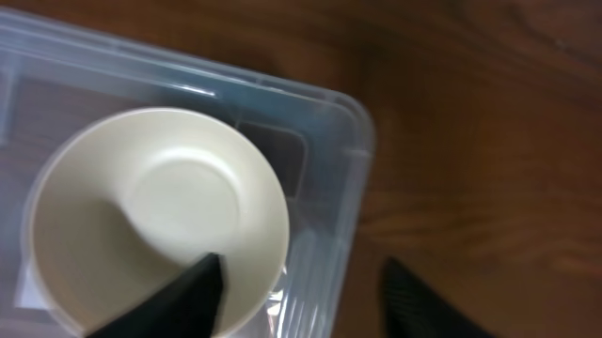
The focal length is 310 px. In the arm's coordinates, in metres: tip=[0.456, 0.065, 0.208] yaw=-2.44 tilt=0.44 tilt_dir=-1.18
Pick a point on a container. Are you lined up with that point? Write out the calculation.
Container: pixel (80, 74)
Spot straight below the gripper: (271, 208)
Offset right in the image ~ -0.176 m
Offset up in the image ~ 0.119 m
Image right, in the arm's axes = (cos(yaw), sin(yaw)) = (cos(-2.44), sin(-2.44)) = (-0.764, -0.645)
Image up, in the arm's axes = (-sin(yaw), cos(yaw)) = (0.645, -0.764)
Move = offset right * image right + offset up * image up = -0.176 * (-0.764, -0.645) + 0.119 * (0.645, -0.764) = (0.211, 0.023) m
Target = tip + move = (0.456, 0.065) + (0.211, 0.023) = (0.667, 0.088) m
Distance to move = sqrt(0.211**2 + 0.023**2) = 0.212 m
Lined up (within 0.02 m)? 0.212 >= 0.02, so no
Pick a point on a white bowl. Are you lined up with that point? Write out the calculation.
White bowl: pixel (157, 193)
Spot straight below the gripper: (271, 208)
Offset right in the image ~ -0.100 m
Offset up in the image ~ 0.009 m
Image right, in the arm's axes = (cos(yaw), sin(yaw)) = (cos(-2.44), sin(-2.44)) = (-0.764, -0.645)
Image up, in the arm's axes = (-sin(yaw), cos(yaw)) = (0.645, -0.764)
Move = offset right * image right + offset up * image up = -0.100 * (-0.764, -0.645) + 0.009 * (0.645, -0.764) = (0.082, 0.058) m
Target = tip + move = (0.456, 0.065) + (0.082, 0.058) = (0.538, 0.123) m
Distance to move = sqrt(0.082**2 + 0.058**2) = 0.100 m
Lined up (within 0.02 m)? 0.100 >= 0.02, so no
